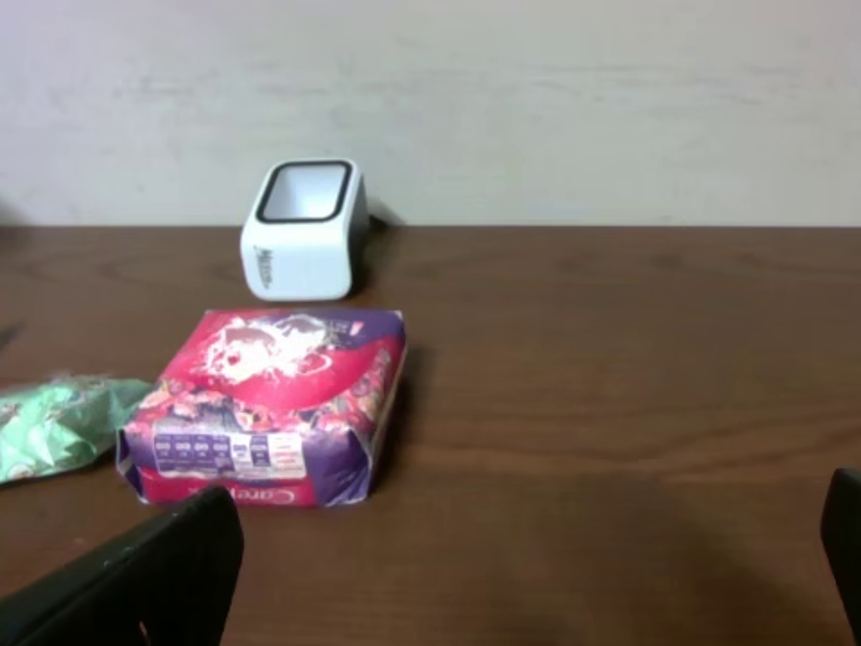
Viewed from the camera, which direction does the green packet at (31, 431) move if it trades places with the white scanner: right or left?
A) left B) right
B)
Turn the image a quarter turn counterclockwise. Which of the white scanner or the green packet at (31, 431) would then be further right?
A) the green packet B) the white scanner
A)
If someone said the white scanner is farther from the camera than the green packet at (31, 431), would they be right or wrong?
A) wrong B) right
B)
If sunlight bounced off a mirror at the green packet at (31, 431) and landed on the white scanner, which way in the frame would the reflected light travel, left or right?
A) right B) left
A)
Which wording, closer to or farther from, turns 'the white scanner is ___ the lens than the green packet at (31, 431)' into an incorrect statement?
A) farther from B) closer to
B)
